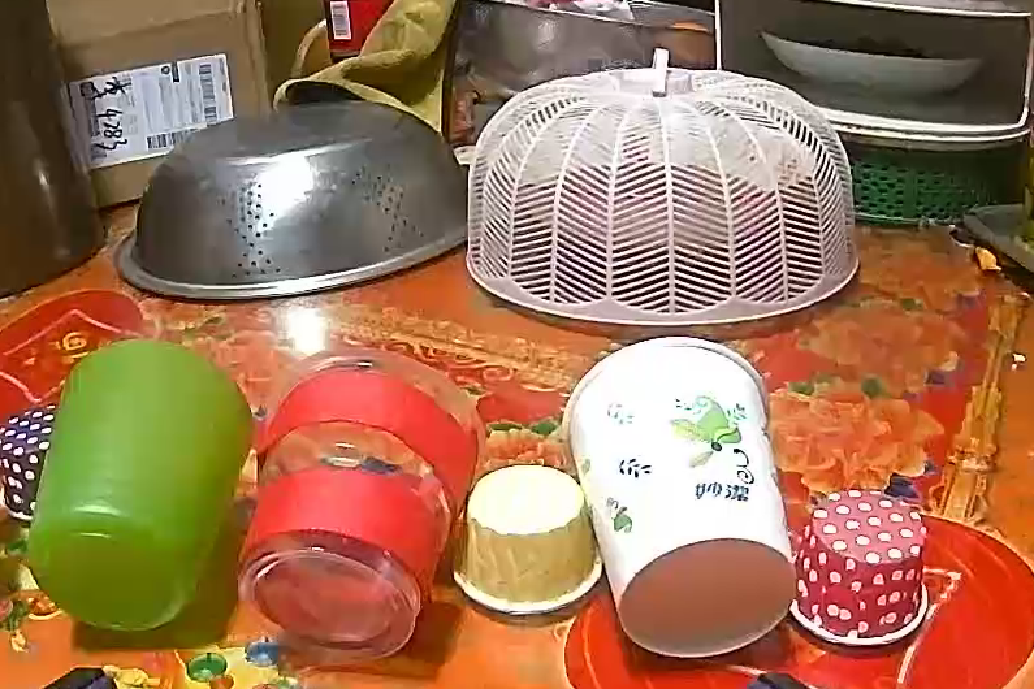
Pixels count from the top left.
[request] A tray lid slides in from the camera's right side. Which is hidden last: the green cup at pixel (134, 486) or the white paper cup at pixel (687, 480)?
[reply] the green cup
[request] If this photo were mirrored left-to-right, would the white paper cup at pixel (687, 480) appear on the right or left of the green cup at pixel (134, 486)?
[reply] left
